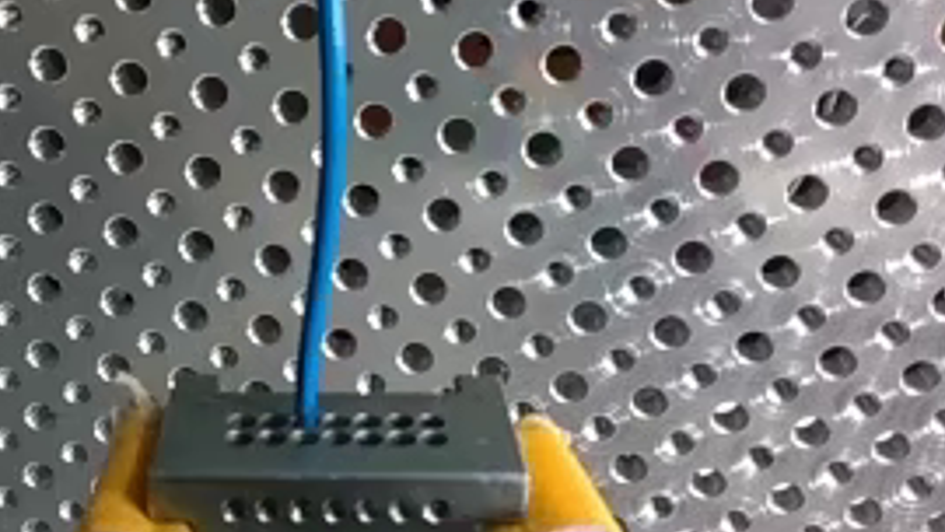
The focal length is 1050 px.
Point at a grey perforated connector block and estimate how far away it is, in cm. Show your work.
Pixel: (376, 484)
Endpoints: (155, 468), (523, 468)
Apparent span = 523 - 155 = 368 px
Real span ~ 4.1 cm
Depth = focal length * real span / apparent span = 1050 * 4.1 / 368 = 11.7 cm
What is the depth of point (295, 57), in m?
0.25
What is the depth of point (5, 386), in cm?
29.6
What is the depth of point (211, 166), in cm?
26.5
